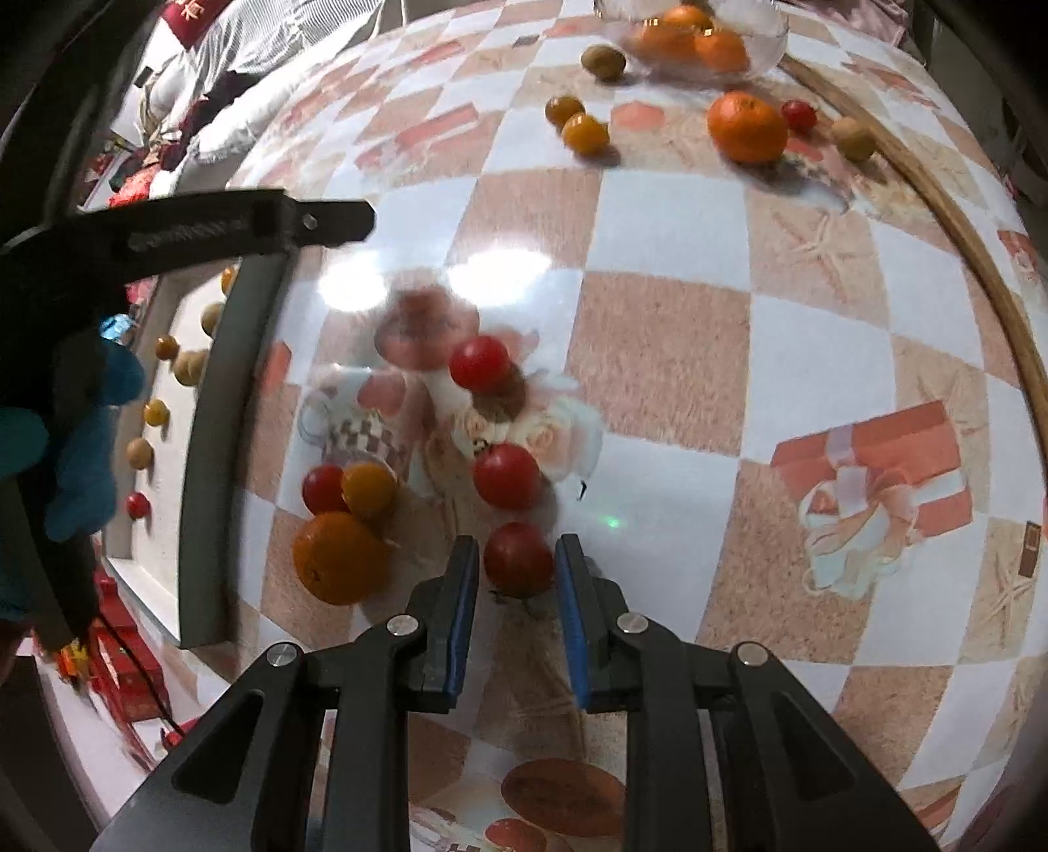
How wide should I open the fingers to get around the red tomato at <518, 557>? about 0.8 inches
